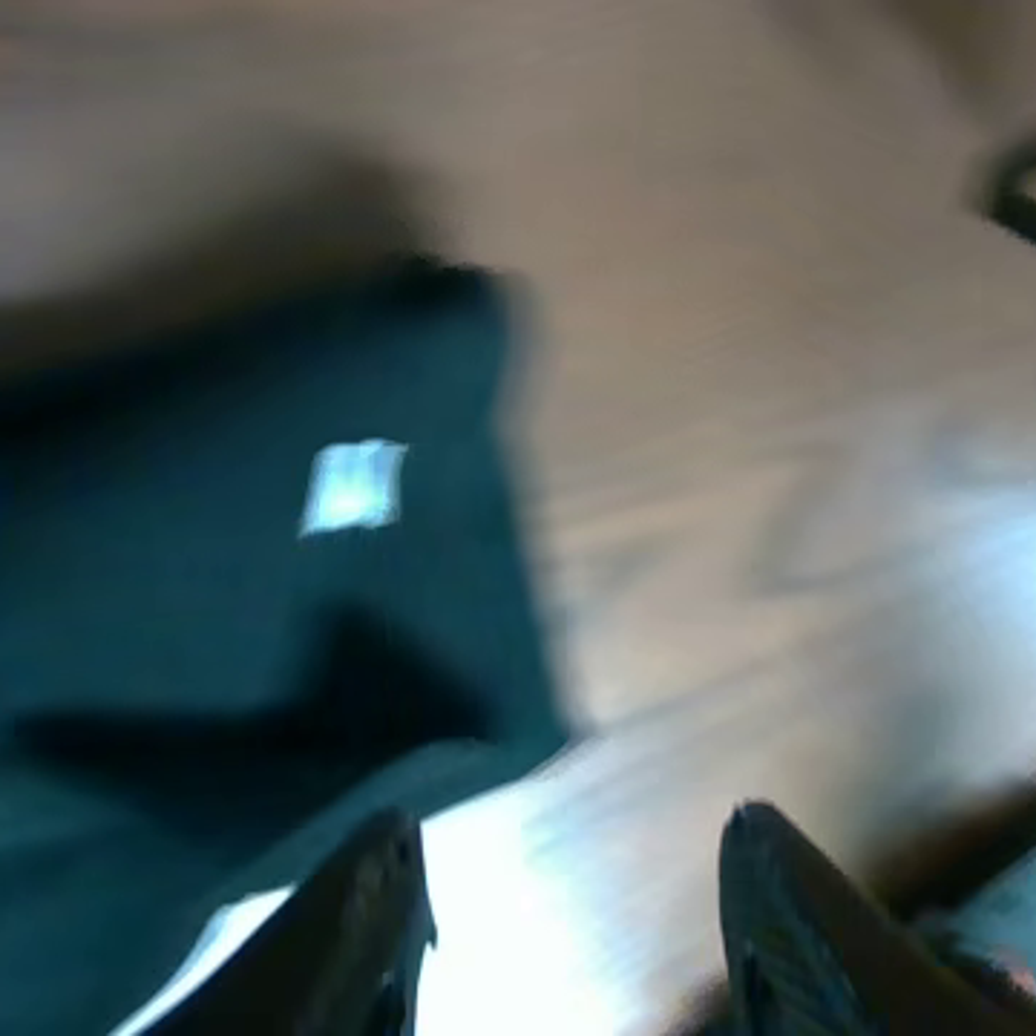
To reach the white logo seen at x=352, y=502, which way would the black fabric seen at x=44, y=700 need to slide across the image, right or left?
right
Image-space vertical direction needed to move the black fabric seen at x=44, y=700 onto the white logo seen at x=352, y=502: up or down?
up
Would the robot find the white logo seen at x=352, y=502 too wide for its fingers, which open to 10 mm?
yes
